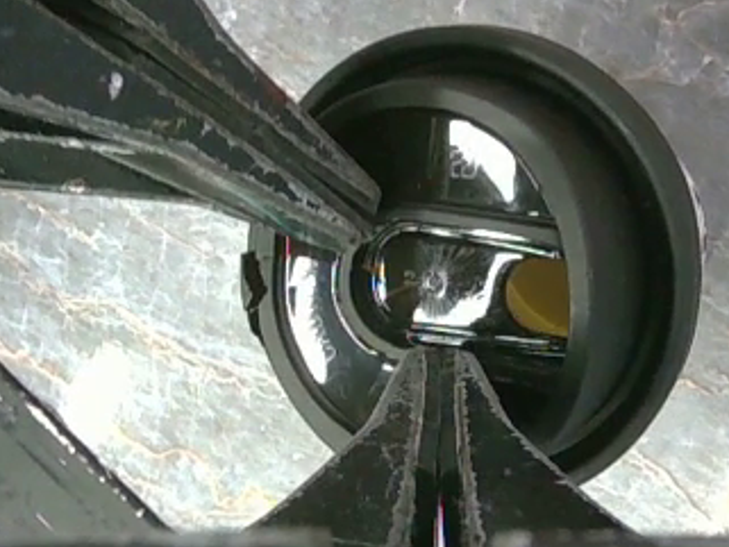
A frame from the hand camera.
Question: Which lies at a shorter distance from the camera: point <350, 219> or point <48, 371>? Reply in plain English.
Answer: Point <350, 219>.

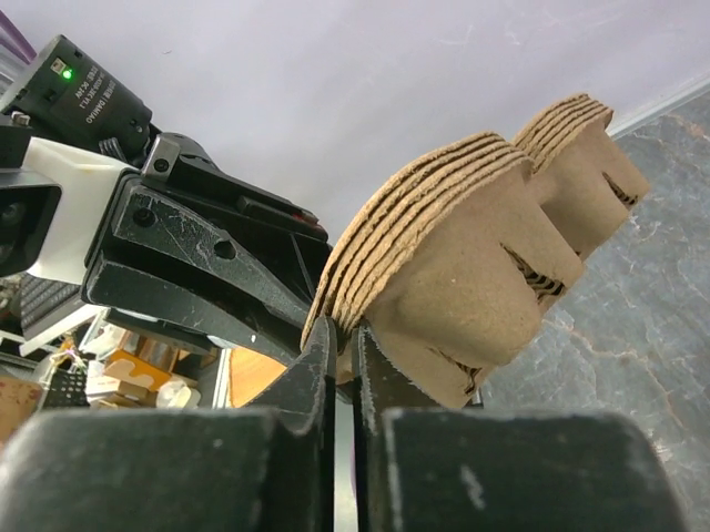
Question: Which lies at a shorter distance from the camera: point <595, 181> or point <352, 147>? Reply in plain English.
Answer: Point <595, 181>.

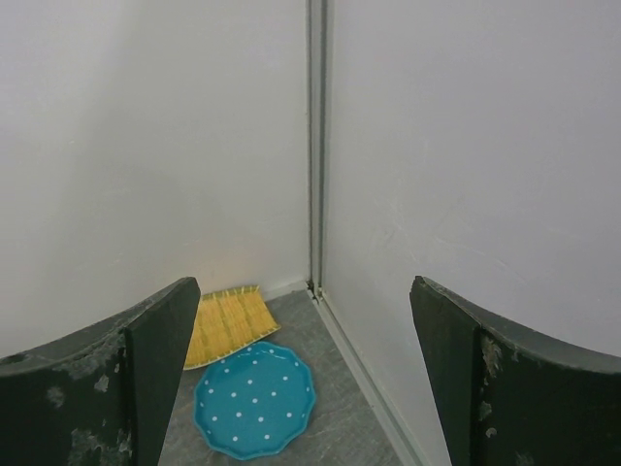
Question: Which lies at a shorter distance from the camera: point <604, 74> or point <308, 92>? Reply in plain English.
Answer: Point <604, 74>.

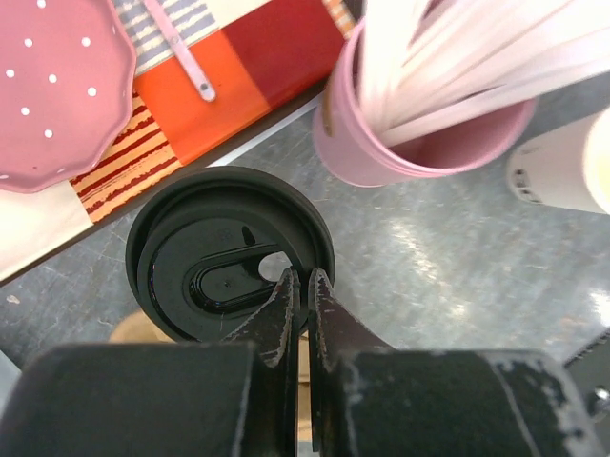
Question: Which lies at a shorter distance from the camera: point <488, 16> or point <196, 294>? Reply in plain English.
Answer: Point <196, 294>.

